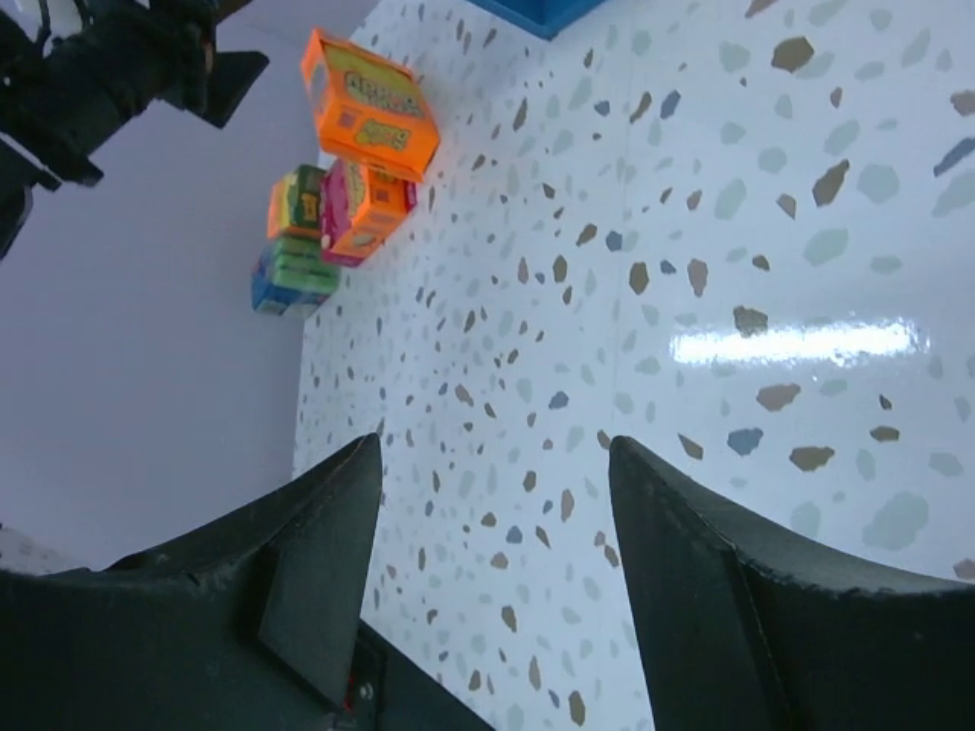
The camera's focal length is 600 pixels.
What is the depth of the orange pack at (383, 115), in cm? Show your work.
True span: about 12.6 cm
Endpoints: (307, 84), (439, 139)
Span in pixels = sqrt((439 - 307)^2 + (139 - 84)^2) = 143 px
Distance = focal length * true span / span in pixels = 600 * 12.6 / 143 = 52.9 cm
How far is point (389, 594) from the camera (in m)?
0.56
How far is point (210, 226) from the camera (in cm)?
80.1
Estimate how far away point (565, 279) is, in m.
0.40
